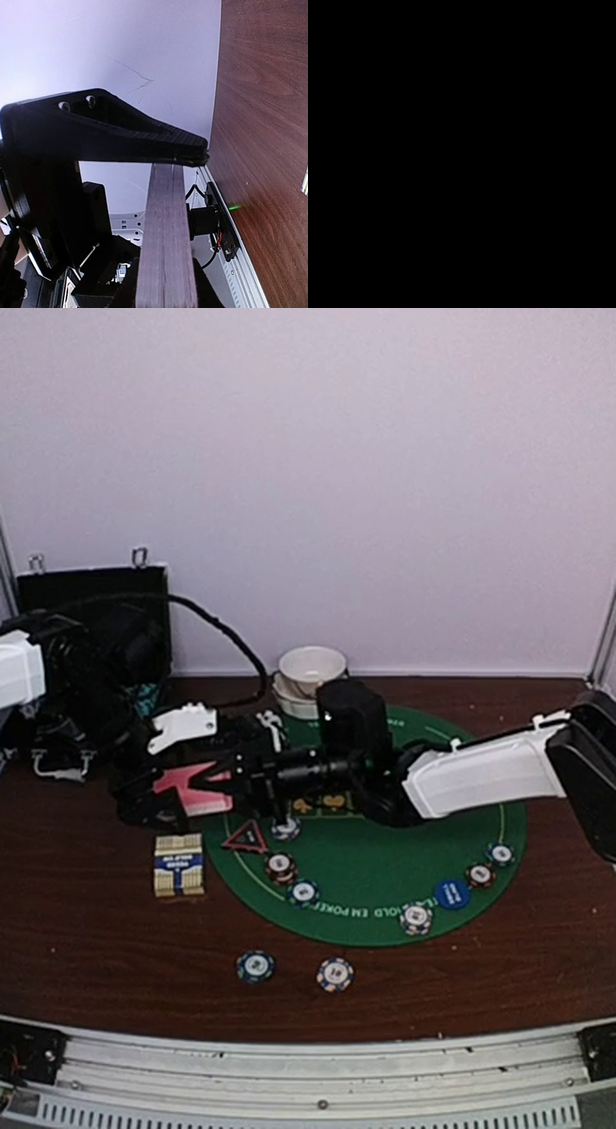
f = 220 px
- Camera-to-point (29,11) range?
- Around 376 millimetres.
- Camera-to-point (127,197) range?
- Around 695 millimetres.
- Camera-to-point (47,145) range?
- Around 77 millimetres.
- Camera-to-point (50,89) range?
- Around 495 millimetres.
